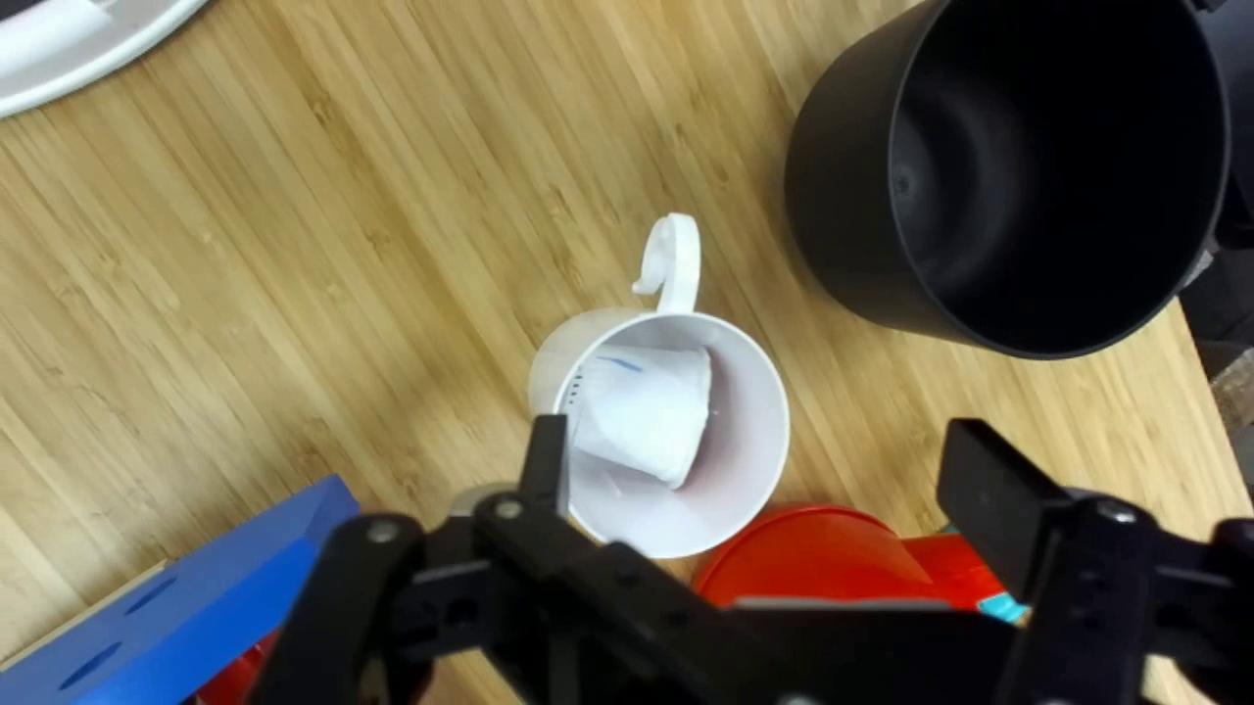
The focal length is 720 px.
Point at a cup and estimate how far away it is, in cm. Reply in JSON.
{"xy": [645, 406], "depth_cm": 23.5}
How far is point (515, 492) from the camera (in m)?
0.121
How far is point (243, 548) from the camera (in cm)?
20.3
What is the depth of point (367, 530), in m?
0.107
